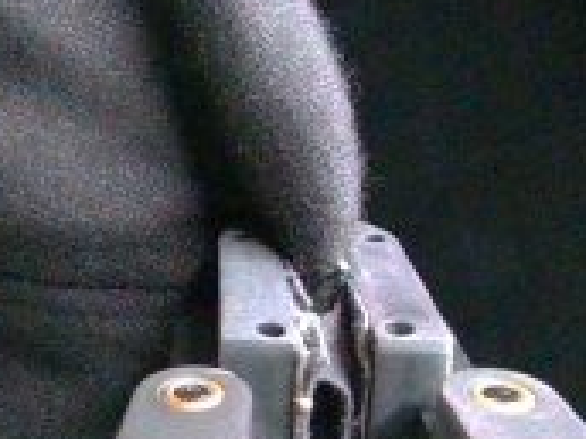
* **the spot at pixel 444,39 depth from viewpoint:** 139 centimetres.
* **camera range to the spot at pixel 461,246:** 139 centimetres.
* **the spot at pixel 396,52 range from camera:** 143 centimetres.
* **distance from camera to the spot at pixel 349,59:** 146 centimetres.
* **the spot at pixel 499,39 depth:** 134 centimetres.
* **depth of the spot at pixel 509,199:** 135 centimetres.
* **the spot at pixel 451,209 distance from viewpoint:** 140 centimetres.
* **the spot at pixel 451,209 ↔ the spot at pixel 499,39 distance:** 31 centimetres.
